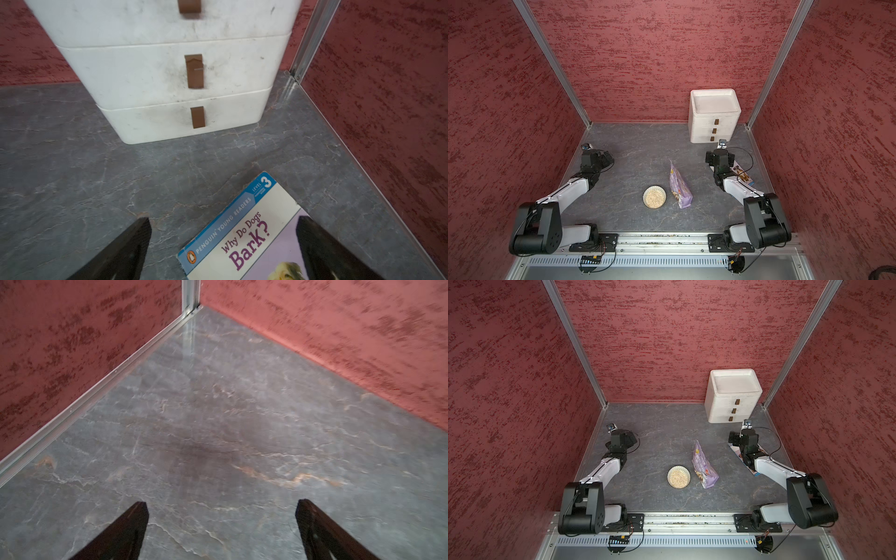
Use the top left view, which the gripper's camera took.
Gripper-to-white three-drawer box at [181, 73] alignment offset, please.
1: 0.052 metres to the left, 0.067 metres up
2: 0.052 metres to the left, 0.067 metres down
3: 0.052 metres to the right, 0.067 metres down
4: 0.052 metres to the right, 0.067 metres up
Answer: 1
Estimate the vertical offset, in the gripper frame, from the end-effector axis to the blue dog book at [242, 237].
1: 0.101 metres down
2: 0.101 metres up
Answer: 1
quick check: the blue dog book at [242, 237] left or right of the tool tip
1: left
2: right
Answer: 2
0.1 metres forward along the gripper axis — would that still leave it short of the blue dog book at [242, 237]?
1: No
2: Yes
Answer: 1
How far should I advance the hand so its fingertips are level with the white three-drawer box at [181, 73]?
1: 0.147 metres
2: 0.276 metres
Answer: 1
